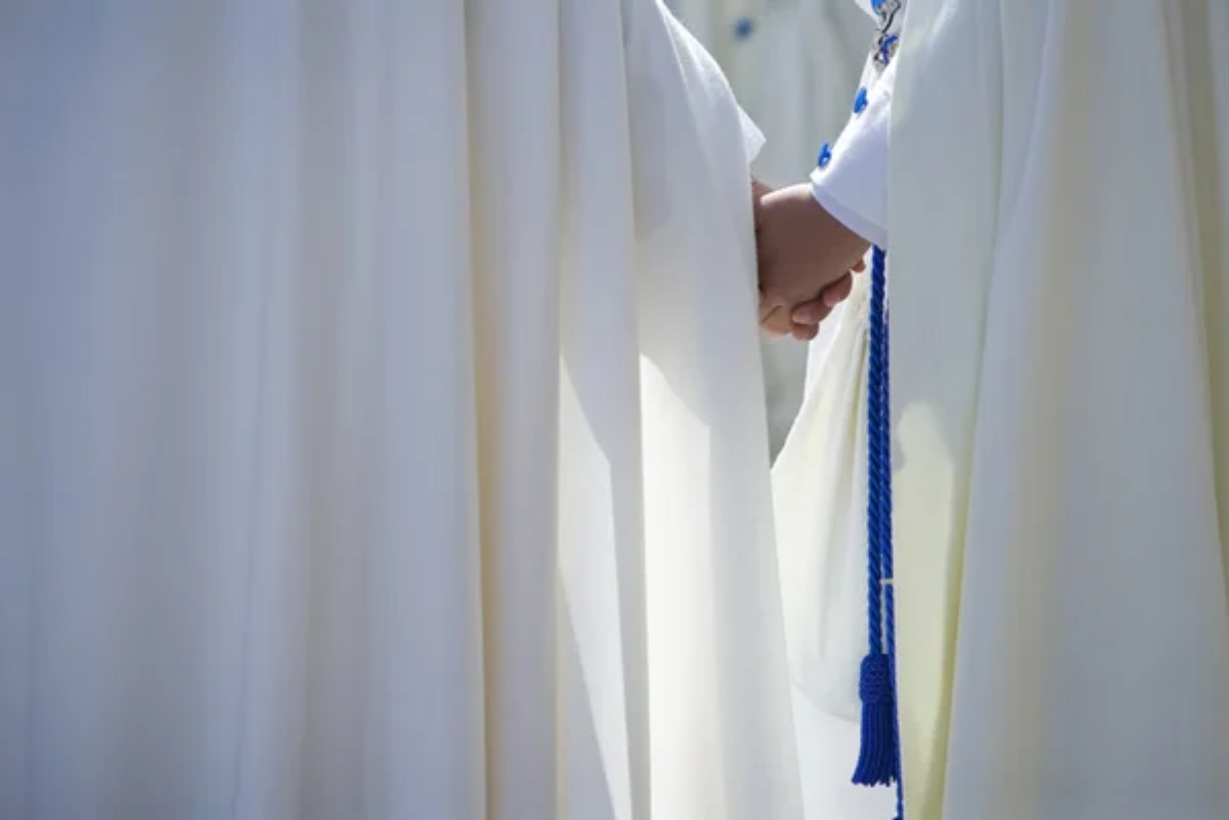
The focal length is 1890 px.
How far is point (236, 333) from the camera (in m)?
1.069
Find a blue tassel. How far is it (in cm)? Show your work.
Location: (877, 724)
Edge pixels: (877, 652), (877, 784)
Size in the image = 784 - 652 = 132 px
Actual size ~ 8.8 cm
Distance from the camera = focal length * actual size / size in the image = 1890 * 8.8 / 132 = 126.0 cm
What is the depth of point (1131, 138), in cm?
111.1
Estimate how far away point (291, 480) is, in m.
1.058
